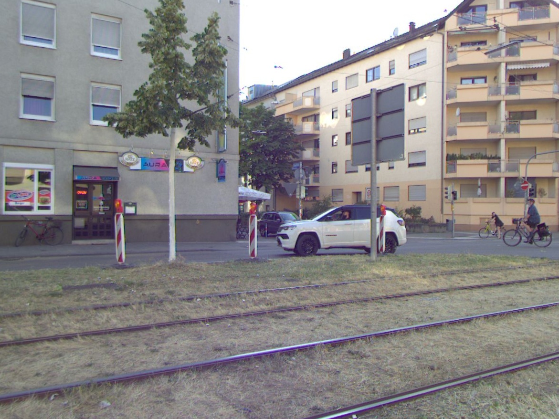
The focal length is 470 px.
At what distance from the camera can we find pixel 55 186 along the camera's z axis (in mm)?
18230

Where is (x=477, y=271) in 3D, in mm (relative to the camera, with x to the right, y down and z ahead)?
(4287, 1290, 10242)

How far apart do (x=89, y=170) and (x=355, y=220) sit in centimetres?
1067

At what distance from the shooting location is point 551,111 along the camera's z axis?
35843 millimetres

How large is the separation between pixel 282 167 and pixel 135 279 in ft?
128

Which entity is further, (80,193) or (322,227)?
(80,193)

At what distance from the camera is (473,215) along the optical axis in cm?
3568

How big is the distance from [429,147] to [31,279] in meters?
35.5

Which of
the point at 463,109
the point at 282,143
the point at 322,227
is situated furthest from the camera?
the point at 282,143

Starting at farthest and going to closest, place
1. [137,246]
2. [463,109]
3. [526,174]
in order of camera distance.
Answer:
1. [463,109]
2. [526,174]
3. [137,246]

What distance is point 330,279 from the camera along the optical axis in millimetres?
8700

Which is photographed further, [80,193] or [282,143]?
[282,143]

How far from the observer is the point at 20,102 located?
1786 centimetres

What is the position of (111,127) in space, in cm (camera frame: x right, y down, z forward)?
(-320, -151, 892)

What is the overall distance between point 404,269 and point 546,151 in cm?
3203

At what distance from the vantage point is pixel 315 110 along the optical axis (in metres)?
53.0

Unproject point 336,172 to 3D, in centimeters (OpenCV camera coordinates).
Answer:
(596, -372, 4912)

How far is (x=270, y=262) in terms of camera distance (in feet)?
36.5

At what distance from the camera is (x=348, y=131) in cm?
1308

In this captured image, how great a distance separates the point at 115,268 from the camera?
9652mm

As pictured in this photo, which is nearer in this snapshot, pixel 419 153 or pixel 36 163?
pixel 36 163

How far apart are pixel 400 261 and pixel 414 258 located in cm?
92

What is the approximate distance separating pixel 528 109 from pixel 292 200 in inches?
1171
